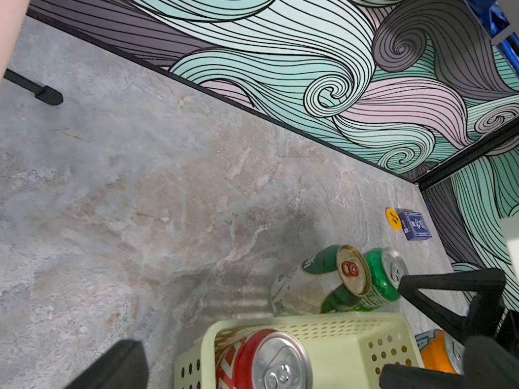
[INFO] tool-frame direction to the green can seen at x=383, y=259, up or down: down
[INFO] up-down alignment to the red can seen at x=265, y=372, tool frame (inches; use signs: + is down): 5.4
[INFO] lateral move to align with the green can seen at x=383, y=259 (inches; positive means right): 3.9
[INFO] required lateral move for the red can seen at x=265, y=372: left
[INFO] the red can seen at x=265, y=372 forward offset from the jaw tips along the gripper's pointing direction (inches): 3.3
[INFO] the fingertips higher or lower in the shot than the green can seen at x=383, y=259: lower
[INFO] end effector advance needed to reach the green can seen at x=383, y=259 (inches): 10.1
